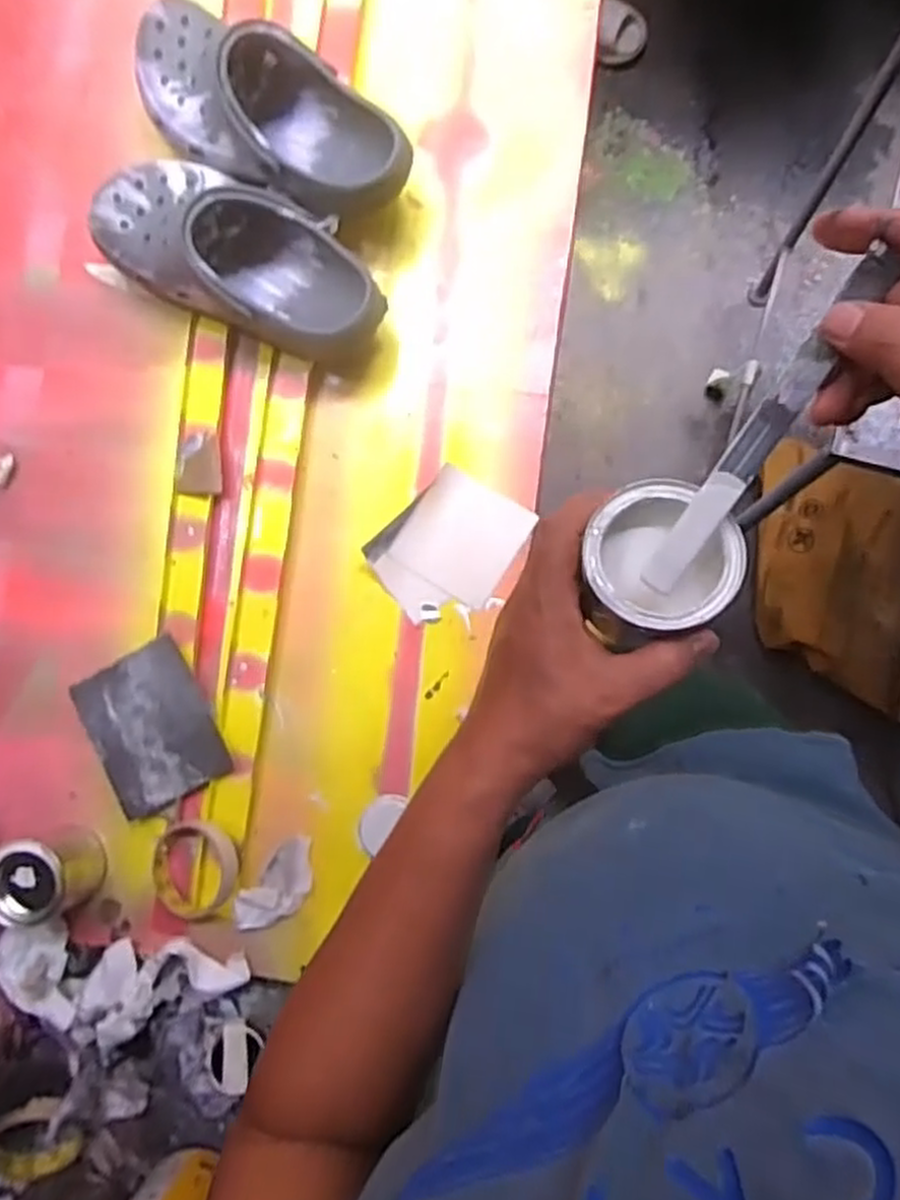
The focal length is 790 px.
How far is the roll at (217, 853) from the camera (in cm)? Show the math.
Endpoints: (195, 819), (195, 922)
Real size ≈ 9.2 cm
Apparent size = 922 − 819 = 103 px
Distance = focal length × real size / apparent size = 790 × 9.2 / 103 = 70.6 cm
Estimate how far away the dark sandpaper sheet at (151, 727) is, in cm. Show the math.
Endpoints: (118, 659), (187, 797)
Real size ≈ 14.5 cm
Apparent size = √((187 − 118)² + (797 − 659)²) = 154 px
Distance = focal length × real size / apparent size = 790 × 14.5 / 154 = 74.4 cm
